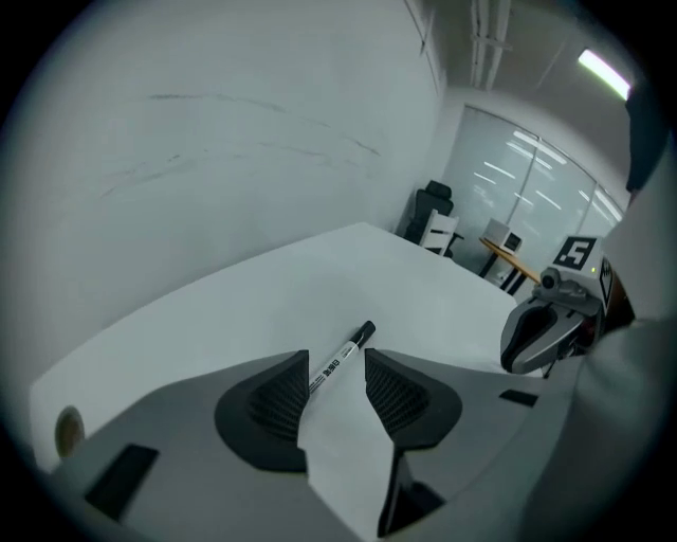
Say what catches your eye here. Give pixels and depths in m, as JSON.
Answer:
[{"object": "black cap", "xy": [354, 344], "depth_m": 0.162}]

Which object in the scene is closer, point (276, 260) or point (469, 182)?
point (276, 260)

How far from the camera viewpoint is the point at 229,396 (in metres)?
0.04

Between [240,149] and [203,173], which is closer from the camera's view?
[203,173]

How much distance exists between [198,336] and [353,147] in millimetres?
819

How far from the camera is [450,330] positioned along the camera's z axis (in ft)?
0.69

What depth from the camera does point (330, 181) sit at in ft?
1.99

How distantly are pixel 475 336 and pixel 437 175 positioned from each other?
2461 millimetres

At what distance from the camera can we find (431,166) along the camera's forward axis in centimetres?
179.9

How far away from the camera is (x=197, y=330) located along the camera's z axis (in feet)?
0.45

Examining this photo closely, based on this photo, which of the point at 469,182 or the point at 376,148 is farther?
the point at 469,182

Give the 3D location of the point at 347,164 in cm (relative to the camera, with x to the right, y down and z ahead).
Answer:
(4.4, -48.3, 63.5)

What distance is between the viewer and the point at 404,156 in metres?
1.09

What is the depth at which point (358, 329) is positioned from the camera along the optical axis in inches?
7.40

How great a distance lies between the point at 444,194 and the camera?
1.65m

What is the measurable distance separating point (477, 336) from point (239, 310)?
0.36 m

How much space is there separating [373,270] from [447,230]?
100.5 cm

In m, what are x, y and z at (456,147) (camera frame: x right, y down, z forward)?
(1.594, -1.675, 1.516)
